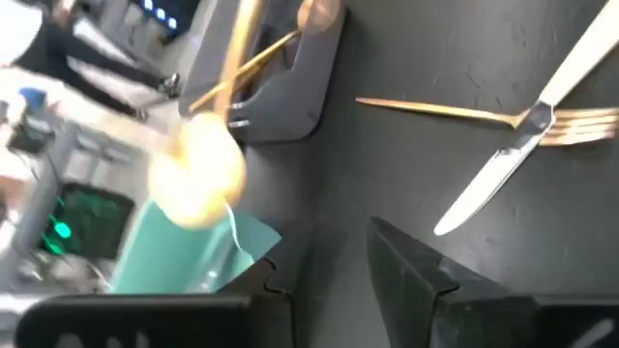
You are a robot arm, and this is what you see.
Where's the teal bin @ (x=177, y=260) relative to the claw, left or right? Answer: left
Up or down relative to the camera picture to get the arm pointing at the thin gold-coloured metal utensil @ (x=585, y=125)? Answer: up
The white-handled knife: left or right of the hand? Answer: right
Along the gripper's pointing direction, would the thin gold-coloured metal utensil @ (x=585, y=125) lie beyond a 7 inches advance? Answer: No
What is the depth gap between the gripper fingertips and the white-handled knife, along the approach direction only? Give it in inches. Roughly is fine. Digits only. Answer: 4
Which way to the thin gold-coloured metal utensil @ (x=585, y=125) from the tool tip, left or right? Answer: right
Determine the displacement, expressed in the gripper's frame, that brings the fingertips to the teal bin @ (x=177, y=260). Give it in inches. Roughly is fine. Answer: 6 left, 5 down, 7 forward
